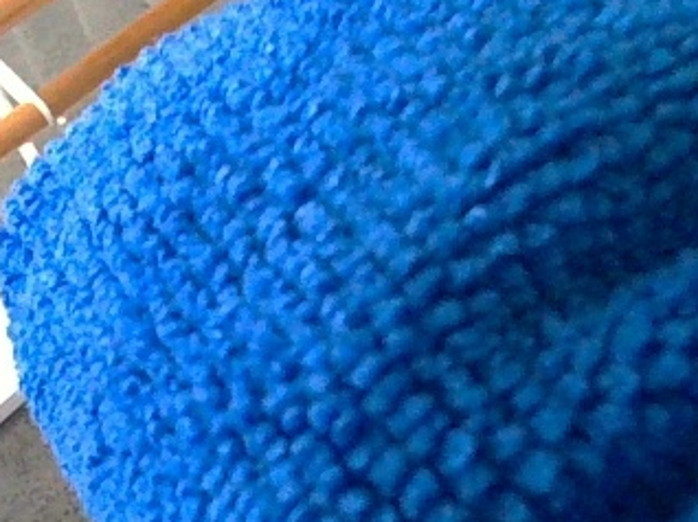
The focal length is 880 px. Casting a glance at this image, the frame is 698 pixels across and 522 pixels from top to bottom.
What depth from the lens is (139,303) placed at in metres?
0.074

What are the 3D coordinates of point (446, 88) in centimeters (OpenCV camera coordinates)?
(0.8, -1.4, 7.4)

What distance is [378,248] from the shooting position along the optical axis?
0.067 metres

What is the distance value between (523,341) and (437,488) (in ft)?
0.043

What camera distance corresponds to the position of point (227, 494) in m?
0.063

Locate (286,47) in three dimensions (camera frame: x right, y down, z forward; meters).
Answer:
(-0.006, -0.020, 0.083)

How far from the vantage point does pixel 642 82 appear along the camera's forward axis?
0.071 metres

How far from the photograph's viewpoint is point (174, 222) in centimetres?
7.5

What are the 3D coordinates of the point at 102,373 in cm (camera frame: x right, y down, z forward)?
(-2.2, 1.0, 7.4)

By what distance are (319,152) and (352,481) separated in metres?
0.028

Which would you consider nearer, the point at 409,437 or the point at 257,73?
the point at 409,437

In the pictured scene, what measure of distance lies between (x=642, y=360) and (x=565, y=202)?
0.042 feet

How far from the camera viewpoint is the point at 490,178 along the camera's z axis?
67 mm

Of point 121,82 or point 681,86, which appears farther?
point 121,82

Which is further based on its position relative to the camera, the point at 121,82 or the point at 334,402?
the point at 121,82

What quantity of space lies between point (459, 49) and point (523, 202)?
0.018m

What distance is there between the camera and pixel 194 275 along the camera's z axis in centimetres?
7.3

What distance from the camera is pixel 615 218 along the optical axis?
6.7 centimetres

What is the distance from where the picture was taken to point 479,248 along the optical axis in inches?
2.59

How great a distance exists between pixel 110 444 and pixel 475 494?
3.2 cm
